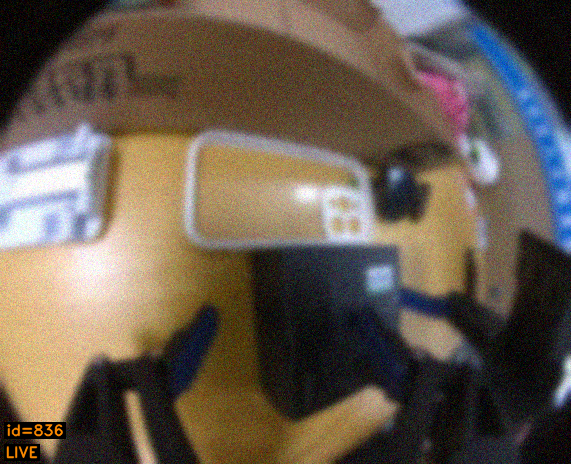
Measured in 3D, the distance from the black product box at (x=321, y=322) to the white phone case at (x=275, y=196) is 8.4 cm.
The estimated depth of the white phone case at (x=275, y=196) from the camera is 14.2 cm.
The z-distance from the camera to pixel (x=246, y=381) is 12.1 cm.
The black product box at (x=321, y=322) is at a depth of 10.1 cm.
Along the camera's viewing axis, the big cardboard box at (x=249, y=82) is 8.1 cm out.
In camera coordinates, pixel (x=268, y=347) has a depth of 10.9 cm.
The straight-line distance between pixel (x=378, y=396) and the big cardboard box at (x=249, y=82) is 29.5 cm.
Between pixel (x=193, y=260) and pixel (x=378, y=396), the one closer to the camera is pixel (x=193, y=260).
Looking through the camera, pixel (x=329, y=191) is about 16.5 cm away.
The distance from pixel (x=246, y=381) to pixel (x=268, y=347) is 3.9 cm.
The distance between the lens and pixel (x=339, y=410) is 15.8 cm.
